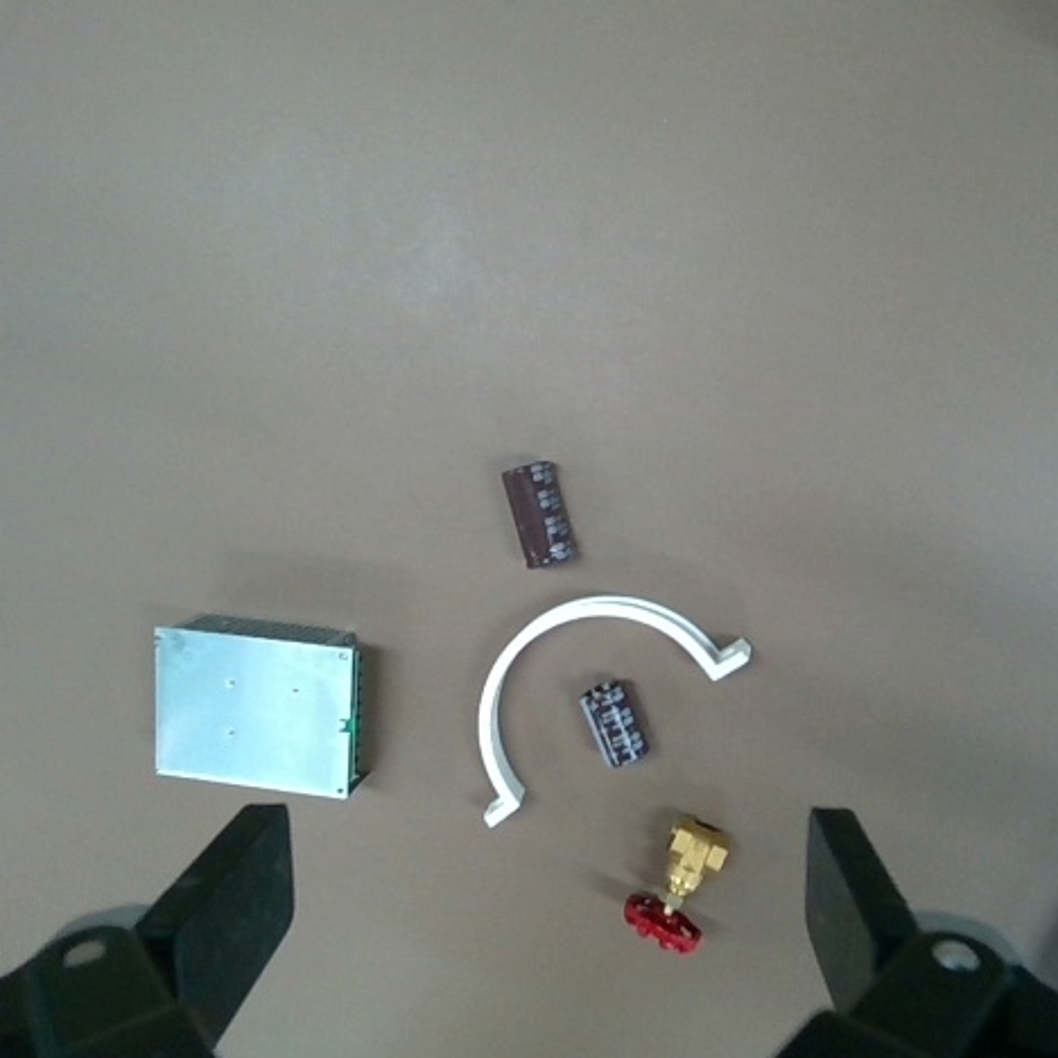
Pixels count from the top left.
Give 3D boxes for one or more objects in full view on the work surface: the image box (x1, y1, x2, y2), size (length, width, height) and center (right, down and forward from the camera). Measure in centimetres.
- brass valve: [662, 814, 730, 913]; [5.4, 3.6, 2.9]; [9.9, 21.1, 54.8] cm

